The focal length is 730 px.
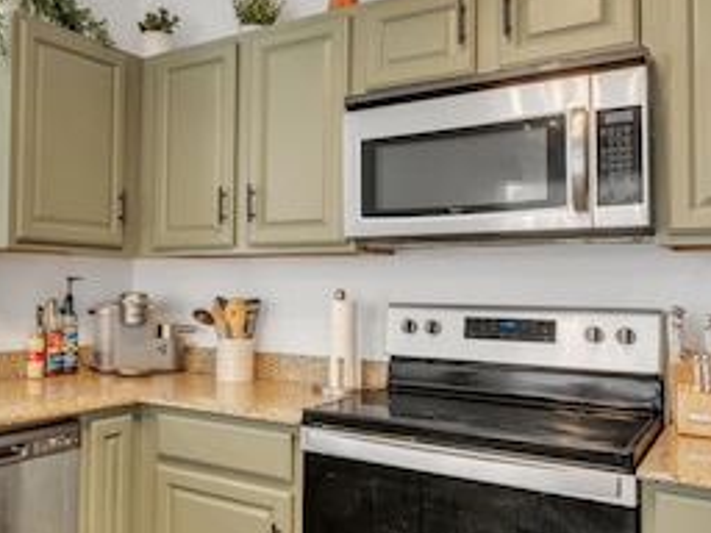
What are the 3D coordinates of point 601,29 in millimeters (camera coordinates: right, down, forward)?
(598, -614, 2081)

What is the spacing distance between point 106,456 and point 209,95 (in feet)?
4.31

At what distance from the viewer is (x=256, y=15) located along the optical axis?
8.57 feet

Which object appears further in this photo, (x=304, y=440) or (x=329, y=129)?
(x=329, y=129)

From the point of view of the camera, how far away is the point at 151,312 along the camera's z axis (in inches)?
108

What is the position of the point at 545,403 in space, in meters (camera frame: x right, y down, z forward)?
(0.51, 0.39, 2.29)

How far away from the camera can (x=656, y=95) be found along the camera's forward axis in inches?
80.2

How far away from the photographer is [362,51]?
2368mm

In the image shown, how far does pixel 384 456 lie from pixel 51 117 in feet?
5.07

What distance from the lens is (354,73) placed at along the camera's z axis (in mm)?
2378

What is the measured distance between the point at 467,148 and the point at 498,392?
0.74m

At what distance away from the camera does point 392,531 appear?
193 cm

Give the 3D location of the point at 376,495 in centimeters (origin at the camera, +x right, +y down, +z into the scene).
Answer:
(3, 58, 194)

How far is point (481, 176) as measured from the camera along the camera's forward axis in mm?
2155

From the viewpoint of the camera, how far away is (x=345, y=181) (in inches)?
91.9

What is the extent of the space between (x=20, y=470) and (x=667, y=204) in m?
1.81

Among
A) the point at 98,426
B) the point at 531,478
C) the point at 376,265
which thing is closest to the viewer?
the point at 531,478

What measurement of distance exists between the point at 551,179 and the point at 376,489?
92 centimetres

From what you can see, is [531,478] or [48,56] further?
[48,56]

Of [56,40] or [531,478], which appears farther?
[56,40]

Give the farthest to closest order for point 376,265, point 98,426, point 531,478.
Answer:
1. point 376,265
2. point 98,426
3. point 531,478

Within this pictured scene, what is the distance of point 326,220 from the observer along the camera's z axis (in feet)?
7.91

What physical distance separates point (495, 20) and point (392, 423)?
1152 millimetres
